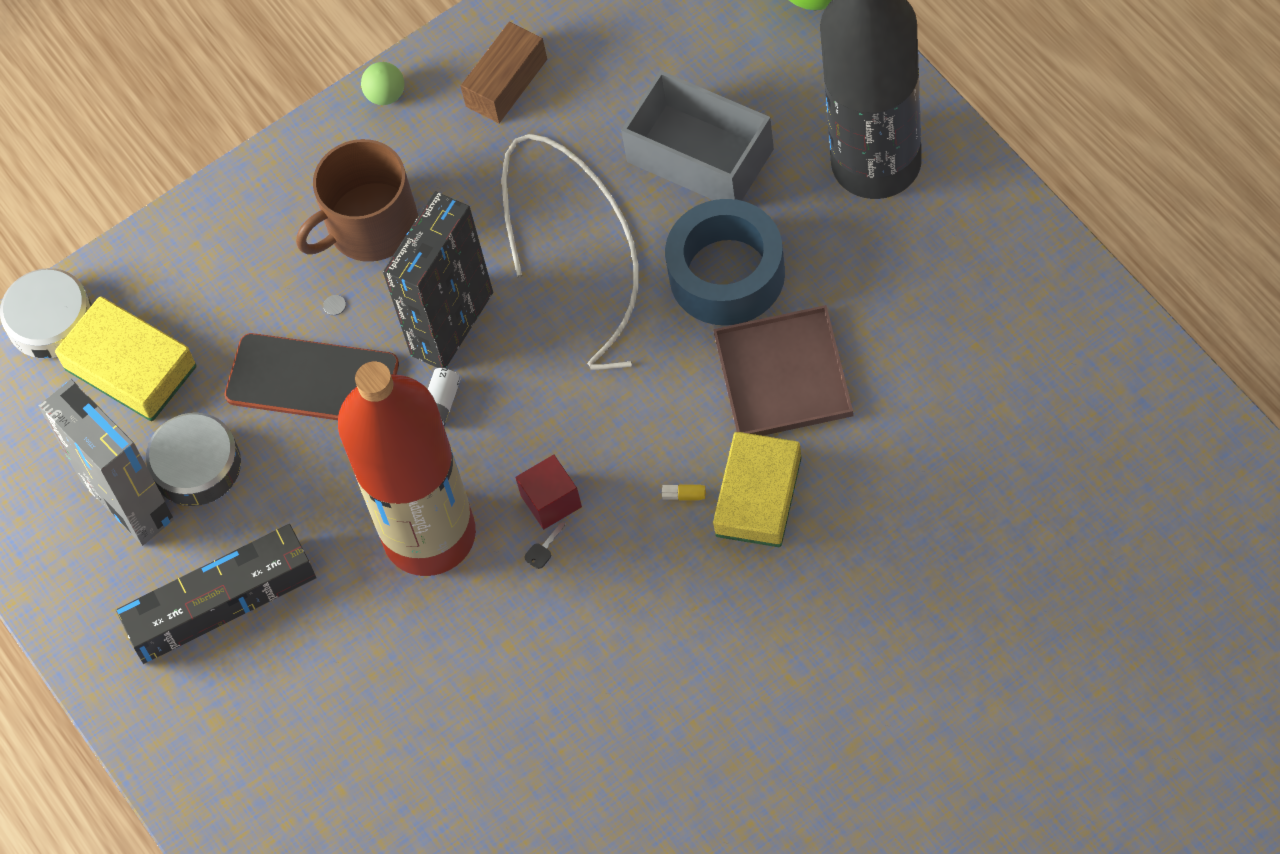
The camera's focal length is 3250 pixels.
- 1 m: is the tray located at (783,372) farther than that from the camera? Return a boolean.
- True
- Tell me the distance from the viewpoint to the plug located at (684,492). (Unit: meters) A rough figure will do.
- 3.0 m
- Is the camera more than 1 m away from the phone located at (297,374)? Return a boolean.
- True
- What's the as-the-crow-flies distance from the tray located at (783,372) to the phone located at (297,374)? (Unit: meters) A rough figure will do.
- 0.5 m
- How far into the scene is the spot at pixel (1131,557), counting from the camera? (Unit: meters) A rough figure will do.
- 2.9 m
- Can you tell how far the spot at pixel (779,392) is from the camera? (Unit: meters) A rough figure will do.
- 3.0 m
